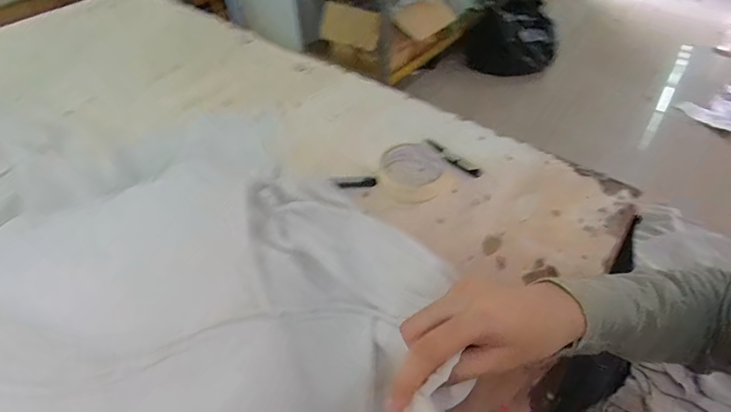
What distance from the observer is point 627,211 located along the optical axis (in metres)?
0.500

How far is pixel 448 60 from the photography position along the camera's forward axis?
2024mm

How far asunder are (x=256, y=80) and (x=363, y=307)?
1.610 feet

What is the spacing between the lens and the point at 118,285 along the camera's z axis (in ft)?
1.312

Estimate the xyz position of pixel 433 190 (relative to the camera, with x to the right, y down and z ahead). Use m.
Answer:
(0.090, -0.020, 0.533)

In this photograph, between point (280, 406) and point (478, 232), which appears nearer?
point (280, 406)

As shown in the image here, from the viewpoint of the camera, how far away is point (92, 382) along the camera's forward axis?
1.066ft

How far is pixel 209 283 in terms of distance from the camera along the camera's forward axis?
416mm

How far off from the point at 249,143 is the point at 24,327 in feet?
1.045

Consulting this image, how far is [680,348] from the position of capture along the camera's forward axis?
1.076ft

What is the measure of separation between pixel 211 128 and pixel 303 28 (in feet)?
5.057

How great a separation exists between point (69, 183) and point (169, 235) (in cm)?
19.5

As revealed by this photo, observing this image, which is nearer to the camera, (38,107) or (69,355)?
(69,355)

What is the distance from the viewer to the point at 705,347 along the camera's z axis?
1.070 ft

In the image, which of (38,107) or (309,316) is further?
(38,107)

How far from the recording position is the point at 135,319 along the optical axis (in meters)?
0.373

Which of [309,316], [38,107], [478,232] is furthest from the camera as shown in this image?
[38,107]

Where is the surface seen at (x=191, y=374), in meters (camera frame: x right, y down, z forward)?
(-0.141, 0.138, 0.350)

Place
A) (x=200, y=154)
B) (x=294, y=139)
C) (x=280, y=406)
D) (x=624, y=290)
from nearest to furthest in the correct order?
1. (x=624, y=290)
2. (x=280, y=406)
3. (x=200, y=154)
4. (x=294, y=139)

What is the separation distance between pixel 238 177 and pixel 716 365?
516 mm

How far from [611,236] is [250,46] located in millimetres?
709

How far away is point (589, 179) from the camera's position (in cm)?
52.9

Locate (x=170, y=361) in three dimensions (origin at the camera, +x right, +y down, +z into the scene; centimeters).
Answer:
(-15.8, 12.7, 35.0)
